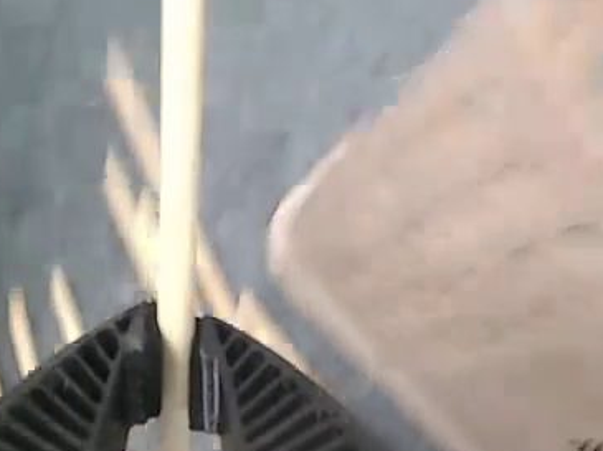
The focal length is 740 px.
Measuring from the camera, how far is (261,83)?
0.287 m

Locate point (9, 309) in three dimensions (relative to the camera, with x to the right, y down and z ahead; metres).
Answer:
(-0.096, 0.028, 0.238)

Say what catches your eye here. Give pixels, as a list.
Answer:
- basket [478,263]

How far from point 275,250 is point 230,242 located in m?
0.016

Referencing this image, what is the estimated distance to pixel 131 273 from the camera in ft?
0.827

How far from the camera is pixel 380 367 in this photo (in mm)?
258

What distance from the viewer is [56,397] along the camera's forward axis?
0.333ft

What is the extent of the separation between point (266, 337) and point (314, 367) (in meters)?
0.020

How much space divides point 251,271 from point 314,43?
98 mm

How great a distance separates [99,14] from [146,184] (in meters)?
0.070

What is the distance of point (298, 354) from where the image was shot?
0.261 m

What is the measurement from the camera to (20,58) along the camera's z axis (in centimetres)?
26.3

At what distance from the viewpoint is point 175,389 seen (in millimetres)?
124

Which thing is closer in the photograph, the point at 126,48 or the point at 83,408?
the point at 83,408

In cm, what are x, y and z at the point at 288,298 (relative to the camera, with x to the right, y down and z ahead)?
(-0.5, 2.6, 26.6)

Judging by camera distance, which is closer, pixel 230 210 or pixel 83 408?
pixel 83 408

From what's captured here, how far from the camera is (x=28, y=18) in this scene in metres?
0.268
